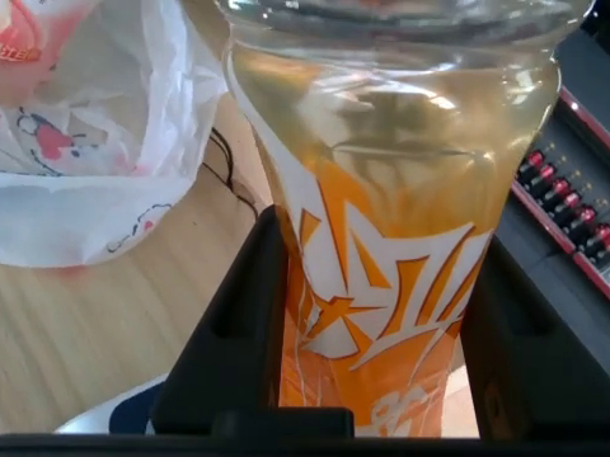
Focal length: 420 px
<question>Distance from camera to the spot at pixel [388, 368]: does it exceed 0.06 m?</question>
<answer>yes</answer>
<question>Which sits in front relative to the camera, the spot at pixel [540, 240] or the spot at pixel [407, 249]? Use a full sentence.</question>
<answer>Checking the spot at pixel [540, 240] against the spot at pixel [407, 249], the one with less depth is the spot at pixel [407, 249].</answer>
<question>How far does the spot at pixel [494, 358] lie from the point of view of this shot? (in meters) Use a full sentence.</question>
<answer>The z-distance from the camera to the spot at pixel [494, 358] is 0.078 m.</answer>
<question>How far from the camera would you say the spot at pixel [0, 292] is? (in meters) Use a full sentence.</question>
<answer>The distance from the camera to the spot at pixel [0, 292] is 0.255 m.</answer>
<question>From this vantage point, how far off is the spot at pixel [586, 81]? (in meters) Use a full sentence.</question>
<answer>The spot at pixel [586, 81] appears at a camera distance of 1.854 m.</answer>
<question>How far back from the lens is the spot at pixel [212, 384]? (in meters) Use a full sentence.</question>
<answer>The camera sees the spot at pixel [212, 384] at a depth of 0.072 m.</answer>
